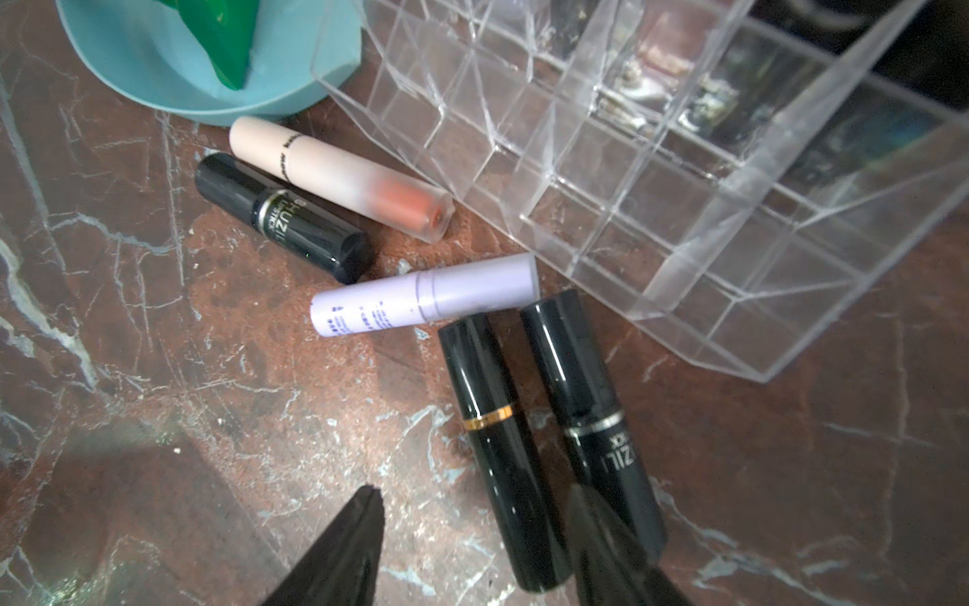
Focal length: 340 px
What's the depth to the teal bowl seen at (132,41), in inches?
6.3
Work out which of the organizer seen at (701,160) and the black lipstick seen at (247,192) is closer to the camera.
organizer
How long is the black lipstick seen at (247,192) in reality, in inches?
3.1
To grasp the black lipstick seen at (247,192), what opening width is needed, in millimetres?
18
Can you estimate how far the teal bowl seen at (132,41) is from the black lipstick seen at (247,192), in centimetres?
11.1
